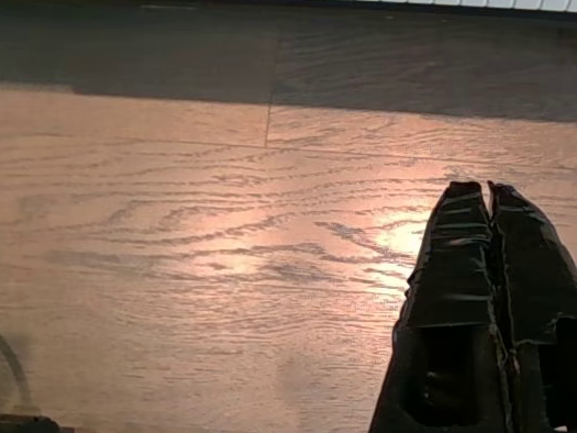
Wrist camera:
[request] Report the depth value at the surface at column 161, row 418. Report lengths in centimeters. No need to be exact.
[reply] 66 centimeters.
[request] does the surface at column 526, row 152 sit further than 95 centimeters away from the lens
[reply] No.
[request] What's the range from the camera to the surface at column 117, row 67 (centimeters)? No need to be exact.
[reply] 75 centimeters.
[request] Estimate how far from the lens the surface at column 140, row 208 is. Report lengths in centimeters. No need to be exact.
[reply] 71 centimeters.
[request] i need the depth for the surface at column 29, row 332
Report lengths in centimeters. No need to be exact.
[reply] 70 centimeters.
